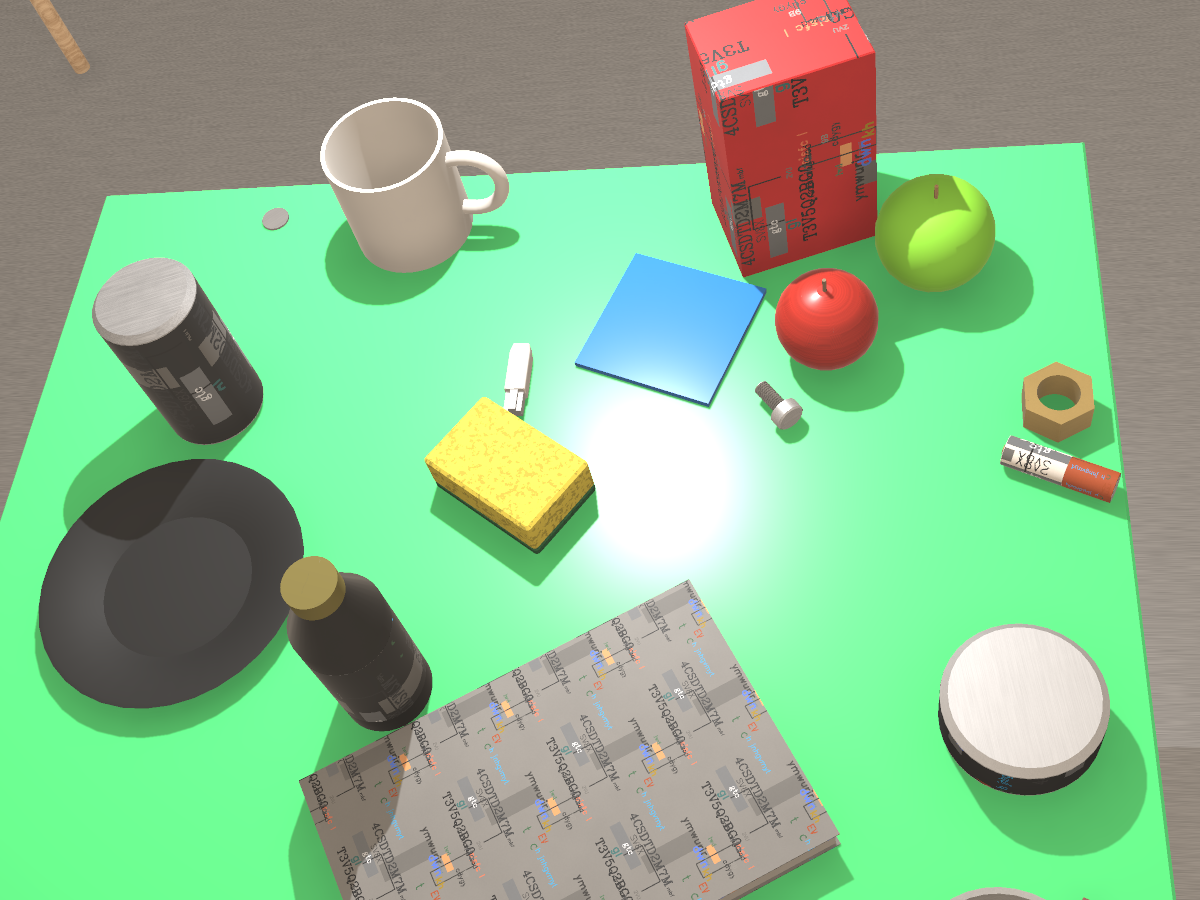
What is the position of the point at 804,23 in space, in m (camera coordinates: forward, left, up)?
(0.851, -0.119, 0.248)

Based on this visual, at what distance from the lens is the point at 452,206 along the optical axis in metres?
0.994

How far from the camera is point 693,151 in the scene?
7.217 ft

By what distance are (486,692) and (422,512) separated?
0.141 metres

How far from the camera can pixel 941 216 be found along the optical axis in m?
0.883

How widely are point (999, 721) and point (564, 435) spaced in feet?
1.063

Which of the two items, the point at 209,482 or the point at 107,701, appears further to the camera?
the point at 209,482

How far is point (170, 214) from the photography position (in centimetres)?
108.7

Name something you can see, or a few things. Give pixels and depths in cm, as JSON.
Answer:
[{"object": "bolt", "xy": [779, 406], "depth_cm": 88.9}, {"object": "box", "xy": [787, 127], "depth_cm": 86.2}]

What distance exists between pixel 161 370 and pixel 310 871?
31.3 cm

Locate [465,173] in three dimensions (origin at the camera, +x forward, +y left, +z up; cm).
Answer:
(225.4, 20.7, 42.6)

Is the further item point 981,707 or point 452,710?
point 452,710

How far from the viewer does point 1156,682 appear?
1.663 m

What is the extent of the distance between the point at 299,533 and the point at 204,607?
2.89 inches

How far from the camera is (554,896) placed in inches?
29.78

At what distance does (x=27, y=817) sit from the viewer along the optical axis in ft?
2.789

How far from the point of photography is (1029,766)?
734 mm

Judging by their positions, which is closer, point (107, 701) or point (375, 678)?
point (375, 678)
